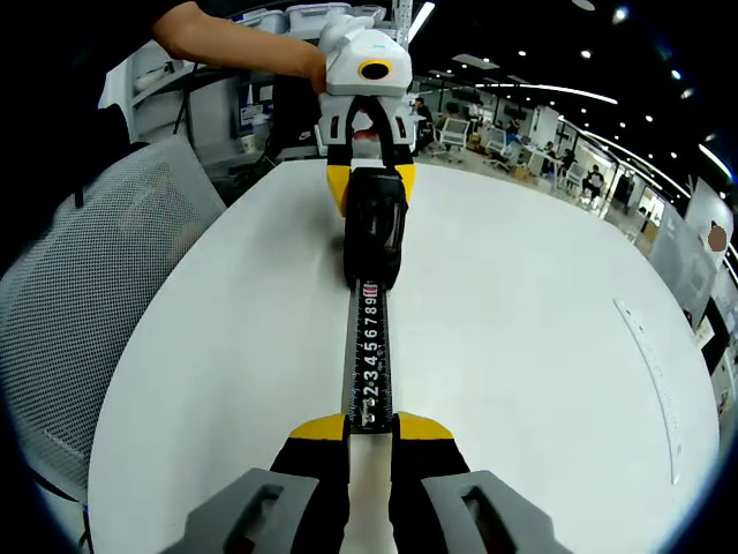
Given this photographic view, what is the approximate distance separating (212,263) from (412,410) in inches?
9.26

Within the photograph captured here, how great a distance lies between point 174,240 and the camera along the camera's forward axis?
0.232 m

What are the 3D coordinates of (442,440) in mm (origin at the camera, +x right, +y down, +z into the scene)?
(26, 53, 76)

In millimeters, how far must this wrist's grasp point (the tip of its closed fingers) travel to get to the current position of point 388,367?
24

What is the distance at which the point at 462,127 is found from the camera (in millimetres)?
3220

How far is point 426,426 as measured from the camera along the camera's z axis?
0.285 feet

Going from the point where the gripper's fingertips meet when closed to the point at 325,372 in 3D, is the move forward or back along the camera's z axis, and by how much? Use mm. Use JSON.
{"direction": "forward", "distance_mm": 23}

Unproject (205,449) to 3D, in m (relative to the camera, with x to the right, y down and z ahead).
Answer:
(-0.100, 0.093, 0.099)

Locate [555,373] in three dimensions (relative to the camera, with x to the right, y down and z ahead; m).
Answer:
(0.150, 0.065, 0.152)

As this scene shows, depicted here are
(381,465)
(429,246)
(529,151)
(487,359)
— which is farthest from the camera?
(529,151)

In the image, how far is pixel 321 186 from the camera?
37.7 cm

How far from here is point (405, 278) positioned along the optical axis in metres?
0.218

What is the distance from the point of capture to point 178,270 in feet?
0.683

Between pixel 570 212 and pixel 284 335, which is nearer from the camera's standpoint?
pixel 284 335

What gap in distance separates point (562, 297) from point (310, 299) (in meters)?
0.270

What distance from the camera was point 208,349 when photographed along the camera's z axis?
0.149 m

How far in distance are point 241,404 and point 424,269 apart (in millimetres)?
192

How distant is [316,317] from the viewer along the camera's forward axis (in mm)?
180

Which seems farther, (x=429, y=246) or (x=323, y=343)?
(x=429, y=246)

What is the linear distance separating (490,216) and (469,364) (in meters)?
0.282

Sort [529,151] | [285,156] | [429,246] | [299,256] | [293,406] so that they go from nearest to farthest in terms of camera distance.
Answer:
[293,406]
[299,256]
[429,246]
[285,156]
[529,151]

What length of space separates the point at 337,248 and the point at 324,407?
16.2cm

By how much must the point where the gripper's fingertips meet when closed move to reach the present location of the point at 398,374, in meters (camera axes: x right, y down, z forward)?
(0.013, -0.010, 0.026)

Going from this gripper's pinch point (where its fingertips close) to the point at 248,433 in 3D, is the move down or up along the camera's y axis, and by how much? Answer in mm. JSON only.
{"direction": "down", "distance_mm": 20}

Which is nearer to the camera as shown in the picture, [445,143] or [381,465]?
[381,465]

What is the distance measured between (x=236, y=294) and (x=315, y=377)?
0.107 metres

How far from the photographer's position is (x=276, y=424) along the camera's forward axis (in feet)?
0.395
